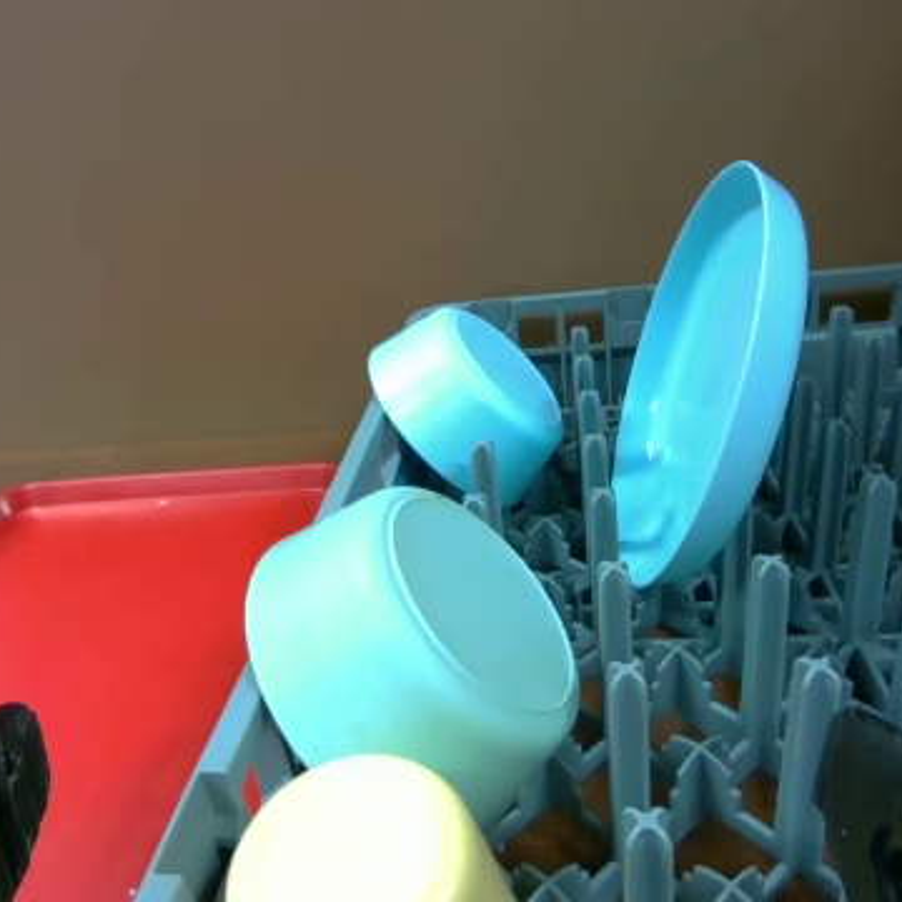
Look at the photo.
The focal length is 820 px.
Moving forward 70 cm along where it's aimed, does the hand stay short of the light blue bowl at <722, 334>?
no

Compared with the jaws, is the light blue bowl at <722, 334> on the left or the right?
right

